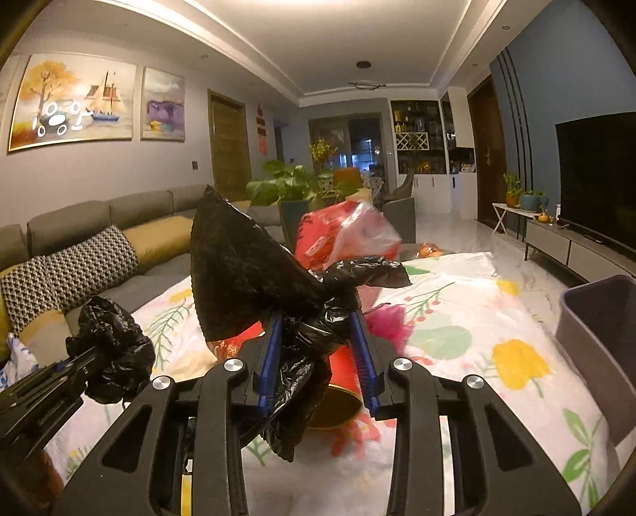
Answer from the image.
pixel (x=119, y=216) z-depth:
4ft
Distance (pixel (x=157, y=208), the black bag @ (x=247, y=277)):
6ft
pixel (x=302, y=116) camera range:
15ft
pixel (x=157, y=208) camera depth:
5ft
